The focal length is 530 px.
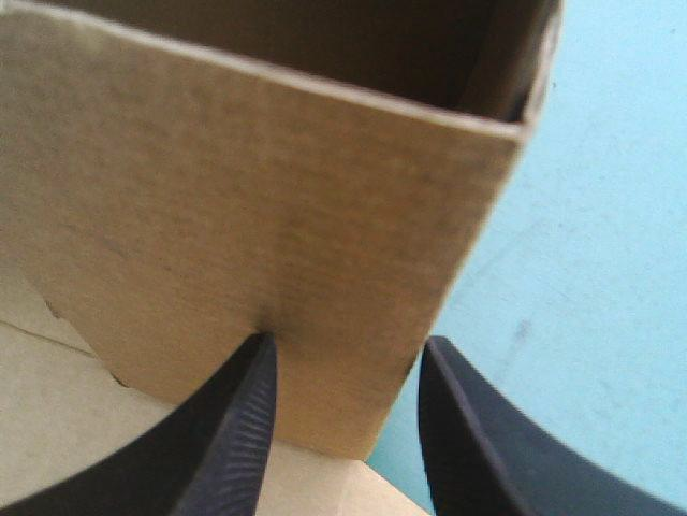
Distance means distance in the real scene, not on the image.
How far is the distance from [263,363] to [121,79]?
0.187 ft

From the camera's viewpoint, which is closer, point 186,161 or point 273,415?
point 186,161

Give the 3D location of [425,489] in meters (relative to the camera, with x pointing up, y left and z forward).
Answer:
(-0.103, -0.033, 0.214)

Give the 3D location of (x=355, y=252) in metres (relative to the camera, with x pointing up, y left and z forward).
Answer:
(-0.003, -0.002, 0.089)

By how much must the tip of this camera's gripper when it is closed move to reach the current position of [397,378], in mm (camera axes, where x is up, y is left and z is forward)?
(-3, -12, 6)

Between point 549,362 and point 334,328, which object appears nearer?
point 334,328

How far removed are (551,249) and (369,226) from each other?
0.20 m

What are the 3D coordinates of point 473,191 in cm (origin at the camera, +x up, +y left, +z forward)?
(0.6, -1.8, 7.1)

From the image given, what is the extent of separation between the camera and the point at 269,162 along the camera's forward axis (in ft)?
0.26

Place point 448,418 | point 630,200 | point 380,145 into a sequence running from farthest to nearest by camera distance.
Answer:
point 630,200 > point 448,418 > point 380,145

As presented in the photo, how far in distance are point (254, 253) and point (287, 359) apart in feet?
0.16

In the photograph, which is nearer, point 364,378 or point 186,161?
point 186,161

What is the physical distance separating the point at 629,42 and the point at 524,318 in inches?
7.47

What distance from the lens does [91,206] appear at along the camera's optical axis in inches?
4.10

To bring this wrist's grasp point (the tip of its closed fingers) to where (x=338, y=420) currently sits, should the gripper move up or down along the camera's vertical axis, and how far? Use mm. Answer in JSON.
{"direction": "down", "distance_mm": 28}

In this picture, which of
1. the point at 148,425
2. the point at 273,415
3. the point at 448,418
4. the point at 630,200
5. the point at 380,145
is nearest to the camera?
the point at 380,145

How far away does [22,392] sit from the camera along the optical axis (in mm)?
231

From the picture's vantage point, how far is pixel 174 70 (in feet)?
0.23

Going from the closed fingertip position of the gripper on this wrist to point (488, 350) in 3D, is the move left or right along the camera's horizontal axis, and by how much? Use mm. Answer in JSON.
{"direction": "right", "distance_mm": 64}

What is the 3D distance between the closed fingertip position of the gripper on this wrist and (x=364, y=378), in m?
0.01

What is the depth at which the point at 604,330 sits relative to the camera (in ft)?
0.79

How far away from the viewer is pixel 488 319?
24.4 centimetres

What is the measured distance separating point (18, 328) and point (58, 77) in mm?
208

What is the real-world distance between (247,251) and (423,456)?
59 millimetres

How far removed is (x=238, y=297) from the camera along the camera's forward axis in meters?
0.12

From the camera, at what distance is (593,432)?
0.22 meters

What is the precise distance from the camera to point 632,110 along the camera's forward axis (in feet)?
0.97
